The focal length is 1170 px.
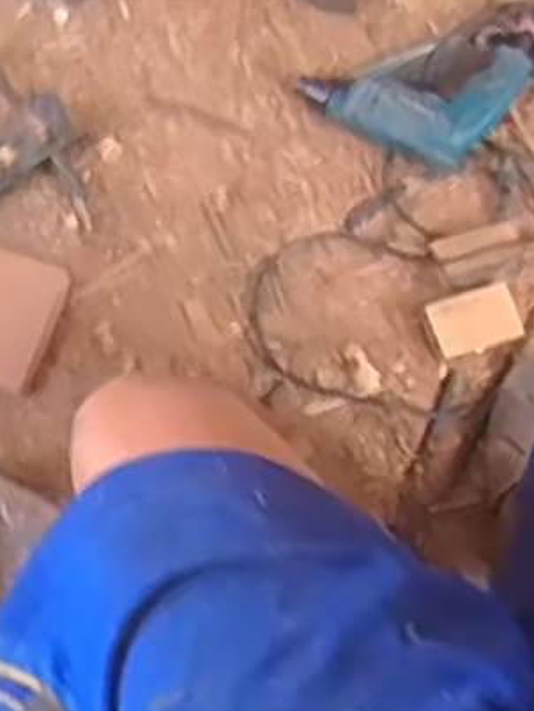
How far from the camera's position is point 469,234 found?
1.329 m

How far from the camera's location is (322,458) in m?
1.274

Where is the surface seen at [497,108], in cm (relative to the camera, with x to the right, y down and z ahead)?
(26.5, -28.4, 134.5)

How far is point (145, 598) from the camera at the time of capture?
550mm

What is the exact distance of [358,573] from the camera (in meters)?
0.541

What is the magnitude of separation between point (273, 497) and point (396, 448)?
750 mm

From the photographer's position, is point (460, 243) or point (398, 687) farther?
point (460, 243)

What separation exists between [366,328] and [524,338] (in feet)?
0.571

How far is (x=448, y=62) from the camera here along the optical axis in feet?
4.531

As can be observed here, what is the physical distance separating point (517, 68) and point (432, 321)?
0.306 metres

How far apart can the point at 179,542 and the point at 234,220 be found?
0.844m

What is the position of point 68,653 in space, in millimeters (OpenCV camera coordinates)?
(-99, 146, 597)

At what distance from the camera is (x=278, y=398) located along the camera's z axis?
51.10 inches

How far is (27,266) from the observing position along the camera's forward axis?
1276 millimetres

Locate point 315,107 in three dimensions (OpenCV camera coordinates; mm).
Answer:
(59, -296, 1381)

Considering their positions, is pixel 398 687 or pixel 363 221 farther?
pixel 363 221

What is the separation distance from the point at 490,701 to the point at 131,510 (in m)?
0.175

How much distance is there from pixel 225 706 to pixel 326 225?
0.891m

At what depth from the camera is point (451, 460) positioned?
130.3cm

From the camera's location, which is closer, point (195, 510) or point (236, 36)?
point (195, 510)

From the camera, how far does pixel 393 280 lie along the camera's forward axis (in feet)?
4.393
